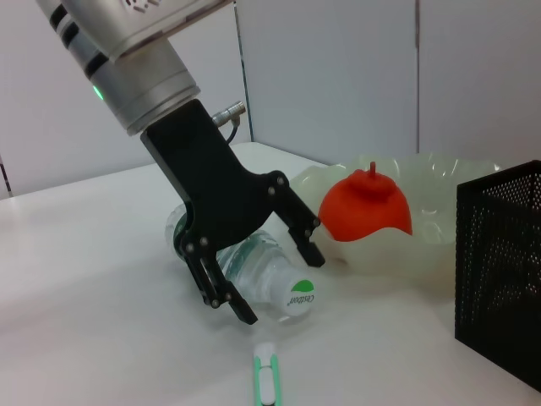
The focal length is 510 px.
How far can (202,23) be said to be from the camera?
2.666ft

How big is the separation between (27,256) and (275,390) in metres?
0.358

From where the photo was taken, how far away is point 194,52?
2.698 ft

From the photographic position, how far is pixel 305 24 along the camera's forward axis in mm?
689

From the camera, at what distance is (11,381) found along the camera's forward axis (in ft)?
1.143

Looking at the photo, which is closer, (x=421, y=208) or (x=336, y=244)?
(x=336, y=244)

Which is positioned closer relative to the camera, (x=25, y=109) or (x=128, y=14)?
(x=128, y=14)

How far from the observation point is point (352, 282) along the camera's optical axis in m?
0.427

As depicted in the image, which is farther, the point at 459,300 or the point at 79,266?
the point at 79,266

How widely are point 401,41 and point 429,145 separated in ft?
0.380

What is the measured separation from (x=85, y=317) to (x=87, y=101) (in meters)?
0.451

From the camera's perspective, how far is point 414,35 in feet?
1.759

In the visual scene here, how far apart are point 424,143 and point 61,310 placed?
1.315ft

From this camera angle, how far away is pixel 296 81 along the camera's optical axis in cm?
74.7

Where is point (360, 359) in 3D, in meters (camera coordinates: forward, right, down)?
(0.335, 0.055, 0.101)

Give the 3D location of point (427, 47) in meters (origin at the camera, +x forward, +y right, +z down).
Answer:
(0.526, 0.154, -0.160)

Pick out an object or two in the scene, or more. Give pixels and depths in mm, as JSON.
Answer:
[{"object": "orange", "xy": [365, 208], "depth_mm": 443}]

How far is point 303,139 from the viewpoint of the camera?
775mm
